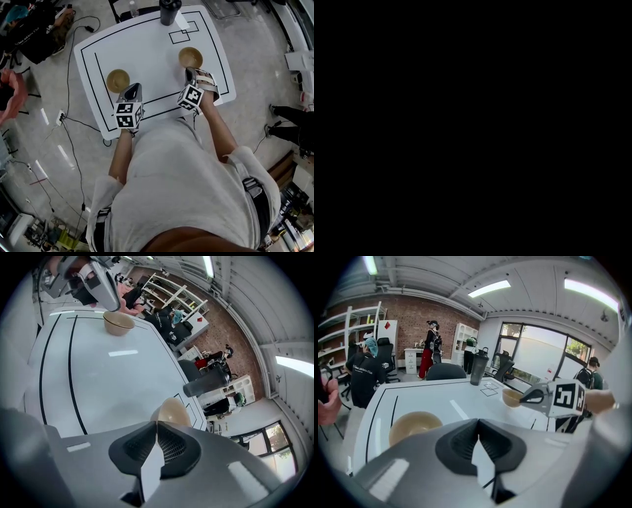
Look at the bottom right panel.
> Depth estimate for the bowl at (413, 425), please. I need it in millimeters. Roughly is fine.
That's 133 millimeters.
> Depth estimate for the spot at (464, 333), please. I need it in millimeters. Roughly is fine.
Roughly 2744 millimeters from the viewpoint.
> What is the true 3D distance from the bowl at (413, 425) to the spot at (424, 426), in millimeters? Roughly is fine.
Close to 28 millimeters.
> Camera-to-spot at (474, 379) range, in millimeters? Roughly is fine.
It's roughly 447 millimeters from the lens.
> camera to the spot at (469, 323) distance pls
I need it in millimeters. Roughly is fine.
2928 millimeters, roughly.
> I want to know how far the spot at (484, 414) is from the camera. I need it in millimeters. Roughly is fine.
263 millimeters from the camera.
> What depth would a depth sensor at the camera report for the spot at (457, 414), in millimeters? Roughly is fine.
Somewhere near 236 millimeters.
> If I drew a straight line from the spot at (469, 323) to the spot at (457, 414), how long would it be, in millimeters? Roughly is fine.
3908 millimeters
